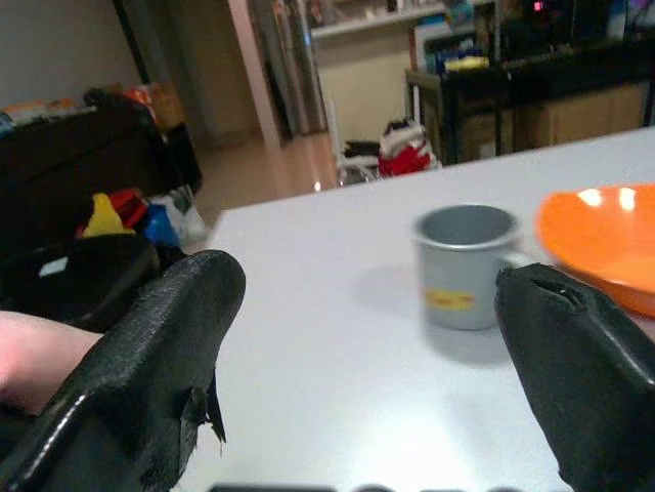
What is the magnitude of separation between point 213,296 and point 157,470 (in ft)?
0.102

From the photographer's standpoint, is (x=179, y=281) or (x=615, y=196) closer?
(x=179, y=281)

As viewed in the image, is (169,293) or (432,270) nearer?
(169,293)

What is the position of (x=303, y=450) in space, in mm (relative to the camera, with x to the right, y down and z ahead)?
(-18, 129, 264)

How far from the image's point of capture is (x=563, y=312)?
7.5 centimetres

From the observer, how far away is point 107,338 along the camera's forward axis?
0.064 m

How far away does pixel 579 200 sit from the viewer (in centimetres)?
40.2

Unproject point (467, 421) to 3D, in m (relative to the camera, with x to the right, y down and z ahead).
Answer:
(0.086, 0.112, 0.265)

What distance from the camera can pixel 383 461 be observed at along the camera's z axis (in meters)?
0.250

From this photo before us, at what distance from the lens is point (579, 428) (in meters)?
0.069

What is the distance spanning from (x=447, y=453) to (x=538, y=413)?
19.2 centimetres

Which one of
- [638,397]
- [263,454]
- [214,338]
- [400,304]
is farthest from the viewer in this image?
[400,304]

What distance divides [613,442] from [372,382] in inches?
9.96

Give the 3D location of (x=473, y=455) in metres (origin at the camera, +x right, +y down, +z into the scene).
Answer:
(0.083, 0.123, 0.244)

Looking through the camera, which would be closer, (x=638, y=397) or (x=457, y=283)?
(x=638, y=397)

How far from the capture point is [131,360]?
0.196 ft

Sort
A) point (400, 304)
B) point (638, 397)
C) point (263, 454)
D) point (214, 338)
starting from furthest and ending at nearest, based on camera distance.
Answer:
1. point (400, 304)
2. point (263, 454)
3. point (214, 338)
4. point (638, 397)

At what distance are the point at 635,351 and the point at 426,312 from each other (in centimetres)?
29.7

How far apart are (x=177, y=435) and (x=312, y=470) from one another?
0.211 m

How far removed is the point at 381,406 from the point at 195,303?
0.241 m

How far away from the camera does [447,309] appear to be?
328 millimetres

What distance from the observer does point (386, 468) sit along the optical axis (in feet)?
0.806

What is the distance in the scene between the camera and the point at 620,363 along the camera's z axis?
6.2 cm
